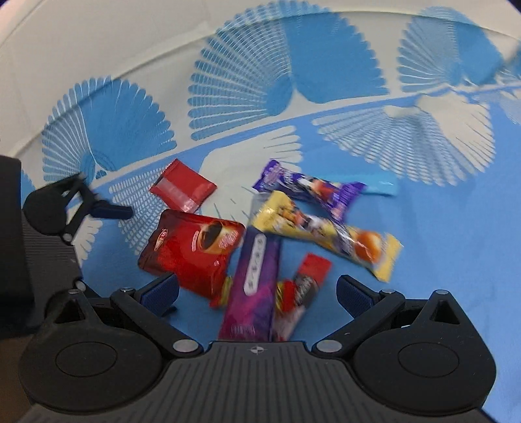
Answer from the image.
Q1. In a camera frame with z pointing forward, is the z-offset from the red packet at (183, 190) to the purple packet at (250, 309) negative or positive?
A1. negative

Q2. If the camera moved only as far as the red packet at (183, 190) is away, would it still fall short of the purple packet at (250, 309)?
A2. no

